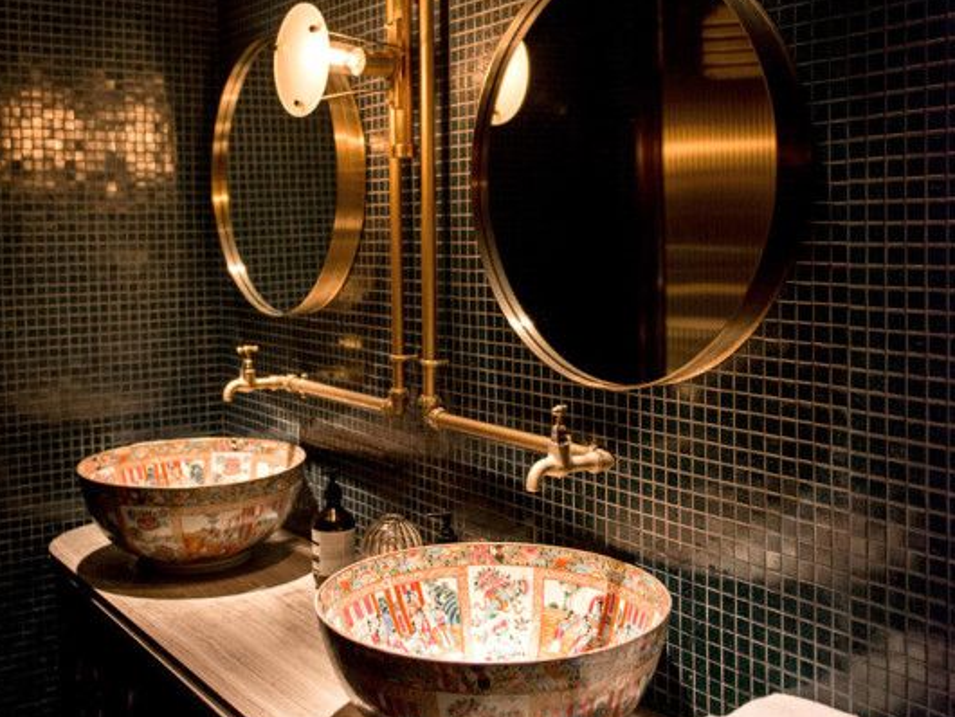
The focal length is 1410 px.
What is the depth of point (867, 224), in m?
1.562
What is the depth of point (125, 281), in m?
2.781
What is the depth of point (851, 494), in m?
1.578
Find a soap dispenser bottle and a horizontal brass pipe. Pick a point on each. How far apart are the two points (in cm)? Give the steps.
Soap dispenser bottle: at (332, 534), depth ≈ 217.3 cm
Horizontal brass pipe: at (507, 435), depth ≈ 194.9 cm
Gap across the image ≈ 31.4 cm
Depth gap = 217.3 − 194.9 = 22.4 cm
Straight-line distance = √(gap across the image² + depth gap²) = √(31.4² + 22.4²) = 38.6 cm
